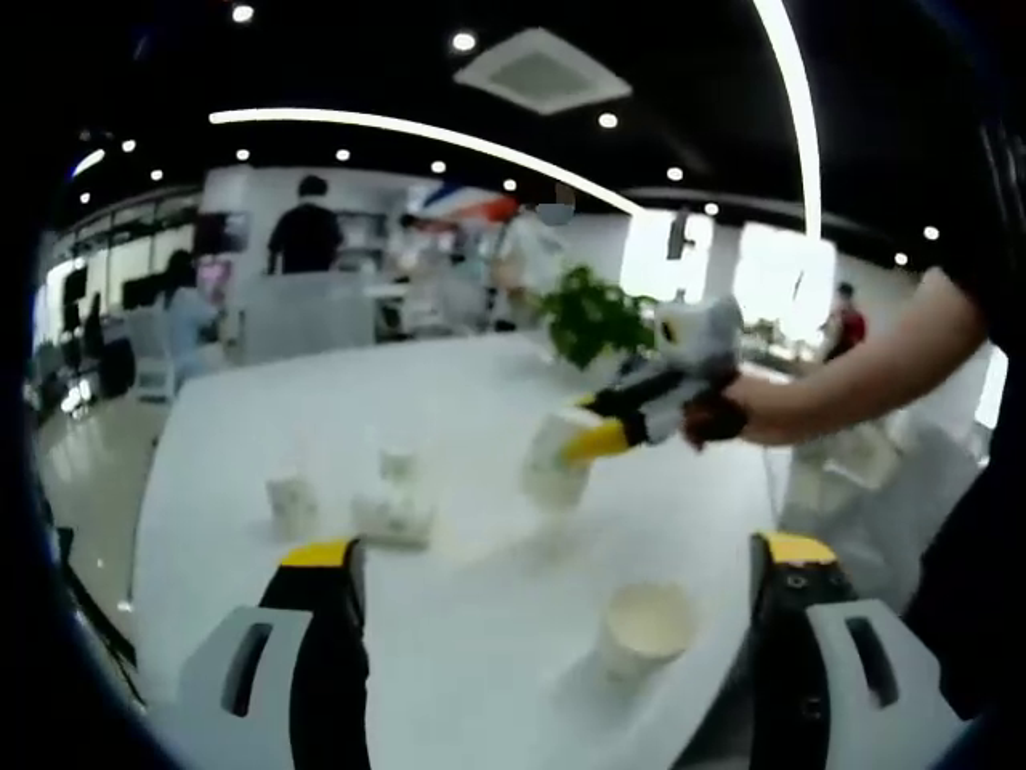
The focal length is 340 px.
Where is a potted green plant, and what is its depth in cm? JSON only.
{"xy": [597, 321], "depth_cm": 80.2}
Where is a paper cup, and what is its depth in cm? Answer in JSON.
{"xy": [646, 629], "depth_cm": 18.5}
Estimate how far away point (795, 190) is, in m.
2.791
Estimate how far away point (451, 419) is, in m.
0.637
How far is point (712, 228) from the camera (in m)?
4.431
